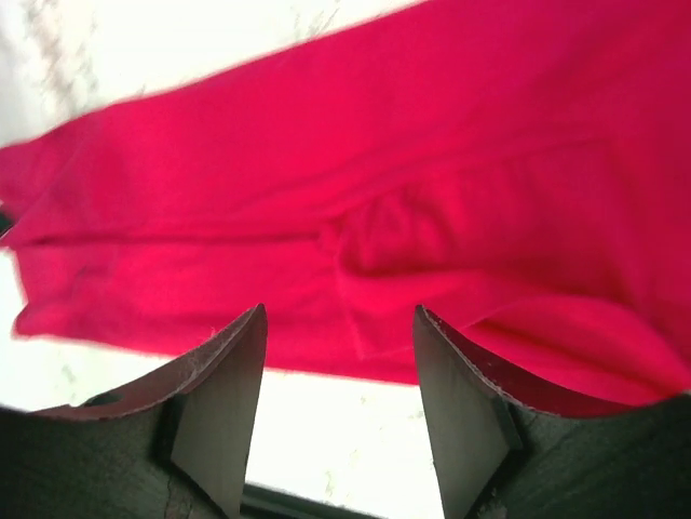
L/R of the cloth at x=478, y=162 w.r.t. gripper = right
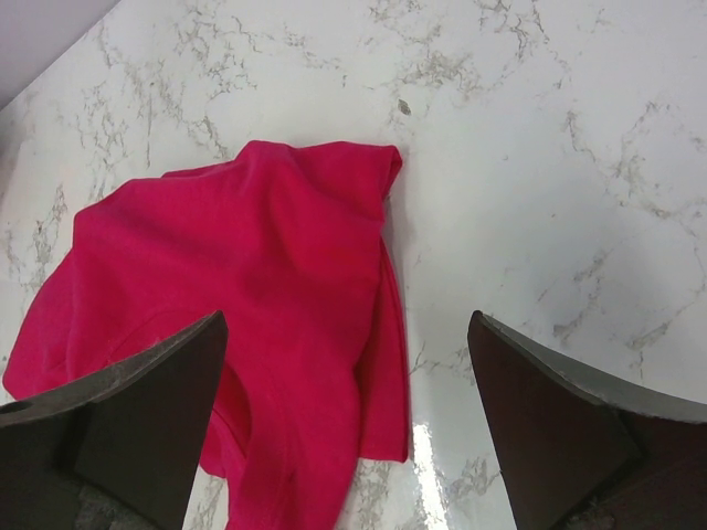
L/R of the cloth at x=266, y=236 w.r.t. gripper = left
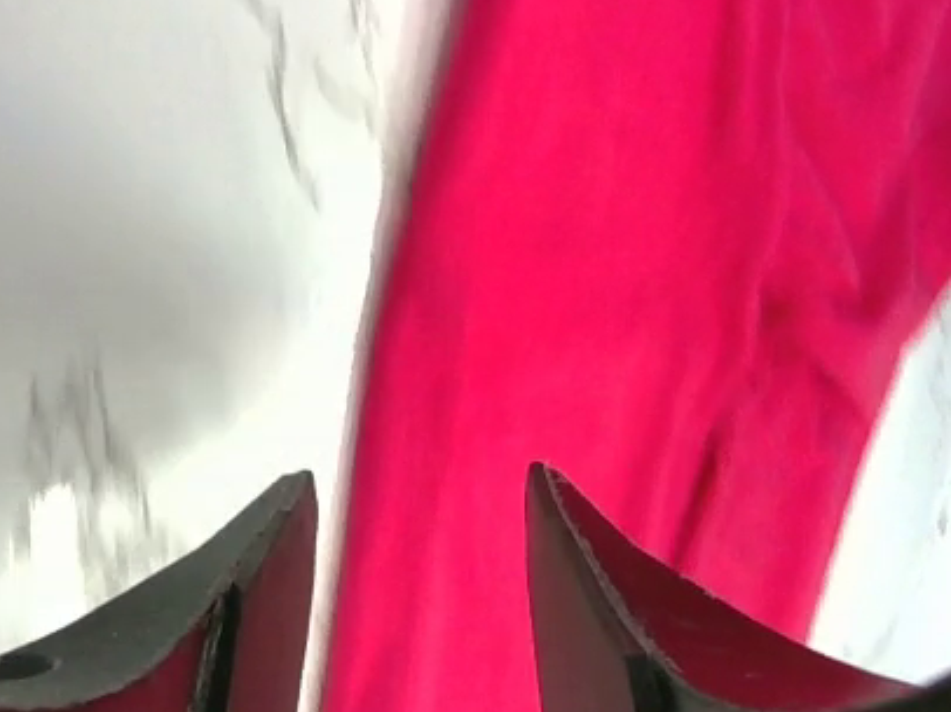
L/R of the cloth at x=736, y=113 w.r.t. gripper = right
